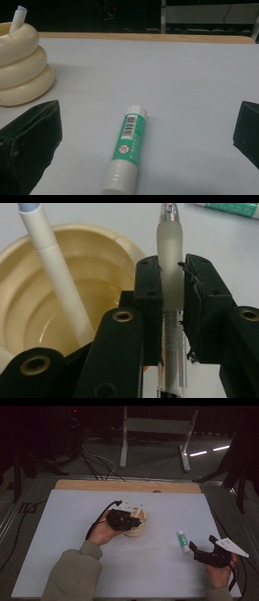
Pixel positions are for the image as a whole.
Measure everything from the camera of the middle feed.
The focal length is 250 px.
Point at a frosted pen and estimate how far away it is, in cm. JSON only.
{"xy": [170, 253], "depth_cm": 9.7}
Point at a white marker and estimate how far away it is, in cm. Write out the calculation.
Position in the image: (55, 273)
Endpoints: (47, 273), (67, 265)
Apparent size = √((67 − 47)² + (273 − 265)²) = 22 px
True size ≈ 1.2 cm
Depth = focal length × true size ÷ apparent size = 250 × 1.2 ÷ 22 = 13.6 cm
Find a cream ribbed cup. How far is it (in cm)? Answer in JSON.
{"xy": [13, 297], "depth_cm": 15.9}
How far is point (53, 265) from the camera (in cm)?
14.1
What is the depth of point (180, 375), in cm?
9.1
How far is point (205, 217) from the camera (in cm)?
29.6
